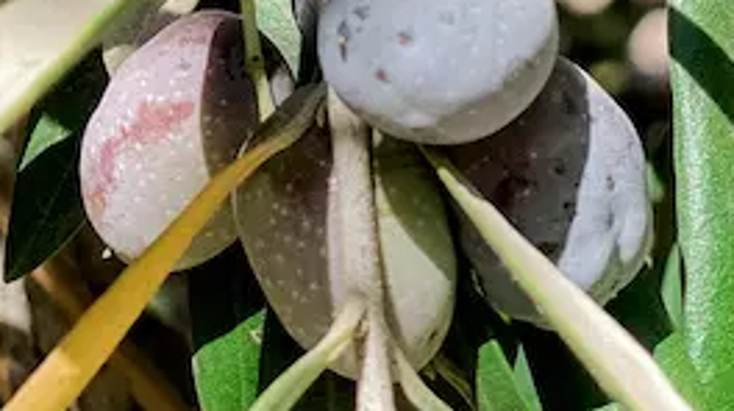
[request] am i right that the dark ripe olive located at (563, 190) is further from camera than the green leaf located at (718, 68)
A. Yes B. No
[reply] B
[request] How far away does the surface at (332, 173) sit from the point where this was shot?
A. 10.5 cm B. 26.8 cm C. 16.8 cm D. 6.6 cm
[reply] B
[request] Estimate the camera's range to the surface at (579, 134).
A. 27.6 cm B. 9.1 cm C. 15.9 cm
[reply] A
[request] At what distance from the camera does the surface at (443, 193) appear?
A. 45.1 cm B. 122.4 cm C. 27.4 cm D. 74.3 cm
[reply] C
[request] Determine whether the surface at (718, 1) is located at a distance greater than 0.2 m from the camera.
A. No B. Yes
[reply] B
